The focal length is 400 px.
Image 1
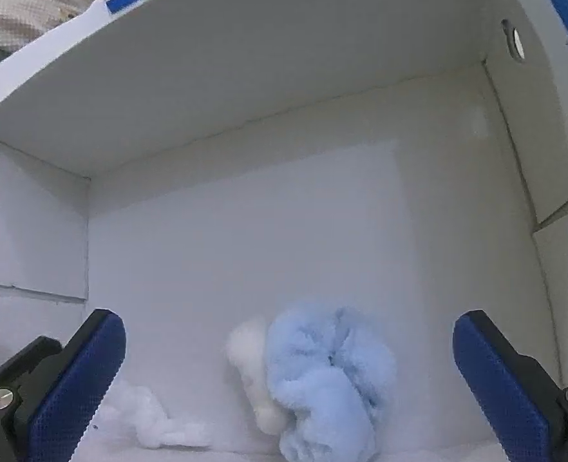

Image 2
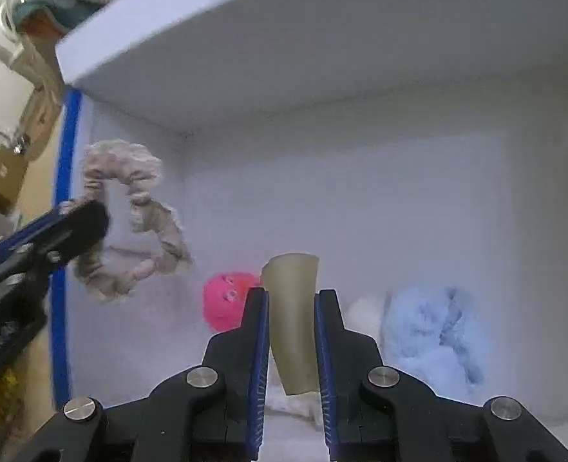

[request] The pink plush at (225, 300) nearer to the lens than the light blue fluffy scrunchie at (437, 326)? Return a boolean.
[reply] false
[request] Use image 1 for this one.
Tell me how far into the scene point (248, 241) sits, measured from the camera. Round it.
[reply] Roughly 0.25 m from the viewpoint.
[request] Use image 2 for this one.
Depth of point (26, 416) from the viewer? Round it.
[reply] Roughly 1.16 m.
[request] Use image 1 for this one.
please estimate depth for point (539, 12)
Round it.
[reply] 0.10 m.
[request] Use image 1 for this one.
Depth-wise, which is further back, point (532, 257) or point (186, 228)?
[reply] Point (186, 228) lies farther out.
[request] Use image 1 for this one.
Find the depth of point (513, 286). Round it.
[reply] Estimated at 0.18 m.
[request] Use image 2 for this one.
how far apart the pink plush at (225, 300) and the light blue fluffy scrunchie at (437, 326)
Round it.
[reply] I'd say 0.13 m.
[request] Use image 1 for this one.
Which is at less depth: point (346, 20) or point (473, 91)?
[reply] The closer one is point (346, 20).
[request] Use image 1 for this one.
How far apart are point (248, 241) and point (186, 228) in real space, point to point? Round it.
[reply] roughly 0.05 m
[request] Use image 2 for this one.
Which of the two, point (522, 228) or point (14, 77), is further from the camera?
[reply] point (14, 77)
